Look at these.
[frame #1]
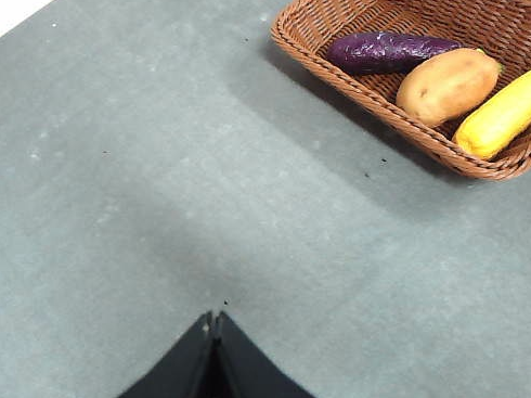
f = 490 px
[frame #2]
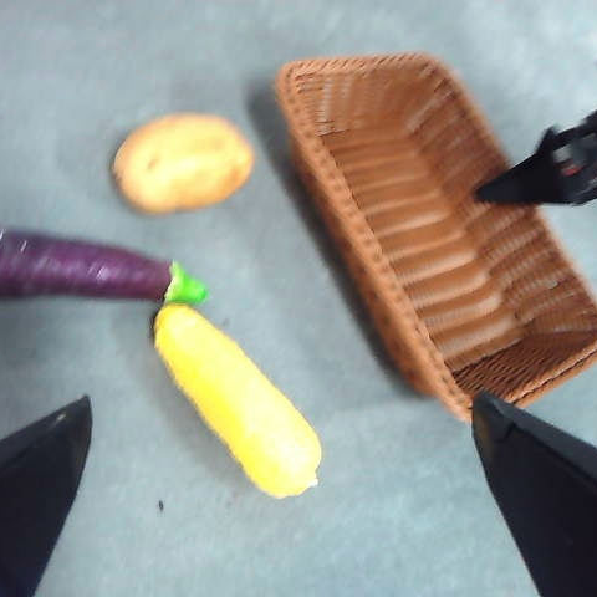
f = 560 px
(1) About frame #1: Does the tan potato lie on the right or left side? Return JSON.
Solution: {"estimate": "right"}
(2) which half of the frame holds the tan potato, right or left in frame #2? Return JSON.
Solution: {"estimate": "left"}
